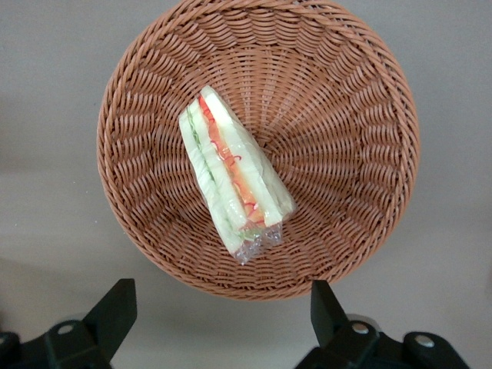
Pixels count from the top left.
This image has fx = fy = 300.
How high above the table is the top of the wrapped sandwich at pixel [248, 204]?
0.130 m.
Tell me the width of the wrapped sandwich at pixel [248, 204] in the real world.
0.059 m.
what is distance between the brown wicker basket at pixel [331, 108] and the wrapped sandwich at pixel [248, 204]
0.143 m.
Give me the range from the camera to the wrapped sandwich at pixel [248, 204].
0.218 m.
